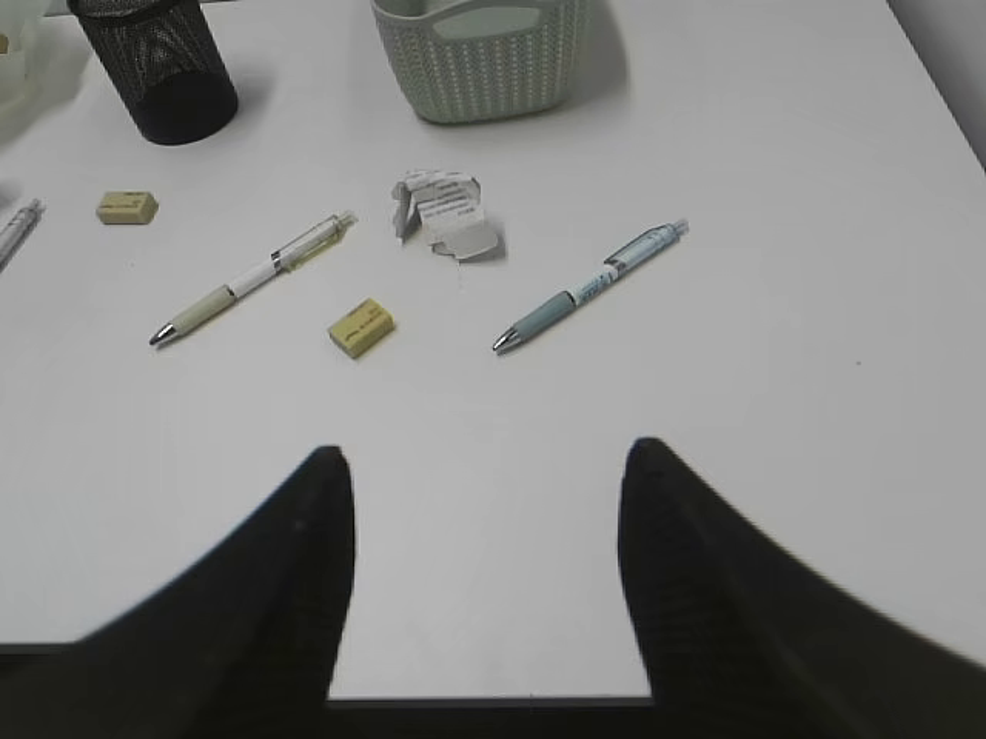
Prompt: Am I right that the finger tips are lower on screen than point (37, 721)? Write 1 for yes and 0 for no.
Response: 0

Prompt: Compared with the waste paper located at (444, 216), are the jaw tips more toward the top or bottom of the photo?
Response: bottom

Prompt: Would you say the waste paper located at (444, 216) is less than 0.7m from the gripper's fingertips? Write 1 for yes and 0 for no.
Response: 1

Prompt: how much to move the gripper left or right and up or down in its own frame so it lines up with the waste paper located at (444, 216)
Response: 0.020m left, 0.046m down

